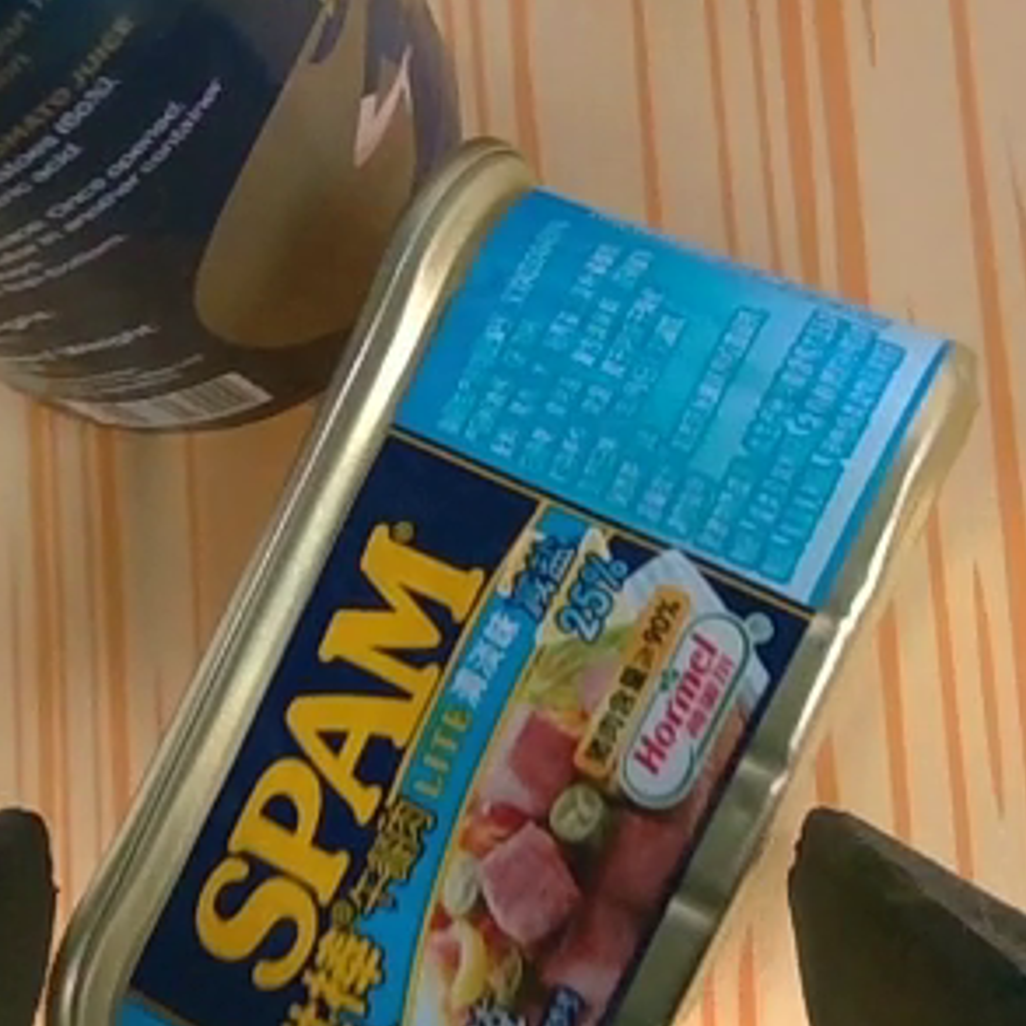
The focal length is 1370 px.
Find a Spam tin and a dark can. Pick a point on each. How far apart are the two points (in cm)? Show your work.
Spam tin: pixel (435, 849), depth ≈ 11.7 cm
Dark can: pixel (92, 113), depth ≈ 10.7 cm
Offset across the image ≈ 6.5 cm
Depth offset = 11.7 − 10.7 = 1.0 cm
Total distance = √(offset across the image² + depth offset²) = √(6.5² + 1.0²) = 6.6 cm
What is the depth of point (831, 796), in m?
0.157
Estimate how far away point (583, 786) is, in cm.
11.4
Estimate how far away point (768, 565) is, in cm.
11.2
